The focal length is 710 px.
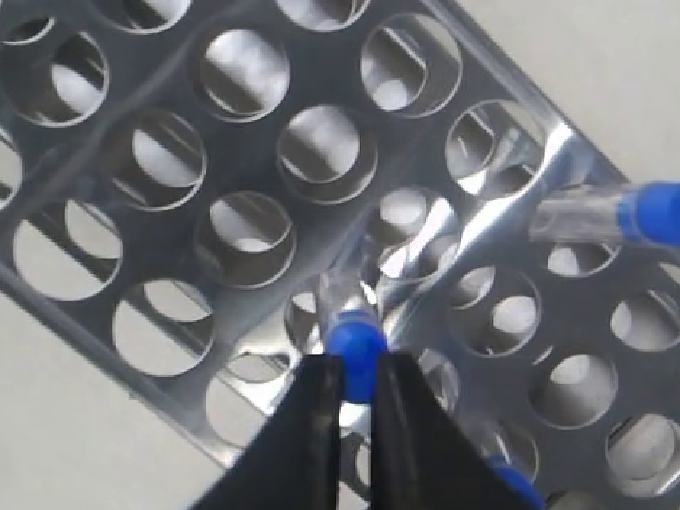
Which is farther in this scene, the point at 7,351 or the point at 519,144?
the point at 7,351

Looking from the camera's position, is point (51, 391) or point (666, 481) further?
point (51, 391)

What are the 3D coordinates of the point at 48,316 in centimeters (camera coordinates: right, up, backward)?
(-6.1, -1.3, -15.3)

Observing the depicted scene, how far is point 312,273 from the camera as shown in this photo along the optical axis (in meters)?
0.157

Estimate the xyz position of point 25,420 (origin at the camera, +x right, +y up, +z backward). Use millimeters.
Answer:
(-107, -56, -253)

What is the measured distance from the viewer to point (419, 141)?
15.0 centimetres

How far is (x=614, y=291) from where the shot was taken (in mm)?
160

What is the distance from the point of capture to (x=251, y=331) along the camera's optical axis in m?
0.159

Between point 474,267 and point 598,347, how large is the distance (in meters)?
0.035

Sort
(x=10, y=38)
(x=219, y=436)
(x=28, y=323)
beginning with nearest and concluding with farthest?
(x=10, y=38)
(x=219, y=436)
(x=28, y=323)

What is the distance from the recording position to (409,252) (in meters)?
0.159

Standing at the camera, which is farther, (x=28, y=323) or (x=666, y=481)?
(x=28, y=323)

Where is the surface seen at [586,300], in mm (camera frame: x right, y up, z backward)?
(55, -10, -161)

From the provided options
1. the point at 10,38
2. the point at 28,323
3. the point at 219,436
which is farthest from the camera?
the point at 28,323

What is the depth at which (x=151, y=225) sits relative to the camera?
0.152 meters

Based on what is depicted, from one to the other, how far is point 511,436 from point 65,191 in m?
0.113

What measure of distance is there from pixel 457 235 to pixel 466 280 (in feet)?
0.036

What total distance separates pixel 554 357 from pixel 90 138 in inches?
4.41

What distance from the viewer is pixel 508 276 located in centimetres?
15.9

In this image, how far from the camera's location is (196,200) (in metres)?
0.151

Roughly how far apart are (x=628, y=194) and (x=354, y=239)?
2.23 inches

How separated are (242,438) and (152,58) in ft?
0.510

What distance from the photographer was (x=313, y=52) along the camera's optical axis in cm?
14.5
